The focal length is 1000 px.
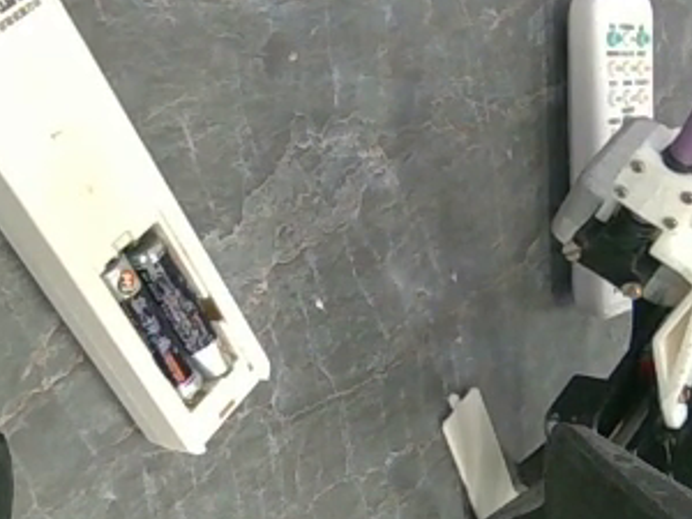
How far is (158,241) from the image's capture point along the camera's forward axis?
24.3 cm

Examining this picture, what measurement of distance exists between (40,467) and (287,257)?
100 millimetres

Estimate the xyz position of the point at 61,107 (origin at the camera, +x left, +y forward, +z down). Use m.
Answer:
(0.063, 0.219, -0.033)

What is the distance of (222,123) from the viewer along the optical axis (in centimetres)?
28.2

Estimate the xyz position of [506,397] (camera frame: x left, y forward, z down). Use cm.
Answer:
(-6.4, 40.1, 5.6)

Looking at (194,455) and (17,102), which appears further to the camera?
(194,455)

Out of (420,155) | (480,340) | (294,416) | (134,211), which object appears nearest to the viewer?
(134,211)

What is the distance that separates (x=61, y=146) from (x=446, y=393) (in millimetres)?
196

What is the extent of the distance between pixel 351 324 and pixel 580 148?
5.52 inches

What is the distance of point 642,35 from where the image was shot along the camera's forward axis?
0.421m

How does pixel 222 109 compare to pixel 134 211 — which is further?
pixel 222 109

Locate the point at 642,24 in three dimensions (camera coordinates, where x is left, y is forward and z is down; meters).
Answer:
(-0.120, 0.421, -0.095)

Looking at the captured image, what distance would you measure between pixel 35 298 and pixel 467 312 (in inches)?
7.24

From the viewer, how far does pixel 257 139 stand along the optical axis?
0.959ft

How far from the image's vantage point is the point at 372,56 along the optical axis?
32.9 centimetres

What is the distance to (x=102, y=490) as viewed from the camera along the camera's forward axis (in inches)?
10.08

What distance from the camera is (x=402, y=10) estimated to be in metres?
0.340

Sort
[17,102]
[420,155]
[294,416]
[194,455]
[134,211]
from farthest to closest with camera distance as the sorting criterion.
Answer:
[420,155] → [294,416] → [194,455] → [134,211] → [17,102]

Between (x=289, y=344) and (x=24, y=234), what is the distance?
10.6 cm

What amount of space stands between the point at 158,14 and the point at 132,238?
6.5 cm

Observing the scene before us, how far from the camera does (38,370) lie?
24.0 centimetres

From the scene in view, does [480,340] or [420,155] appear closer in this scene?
[420,155]

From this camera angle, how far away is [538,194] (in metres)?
0.411
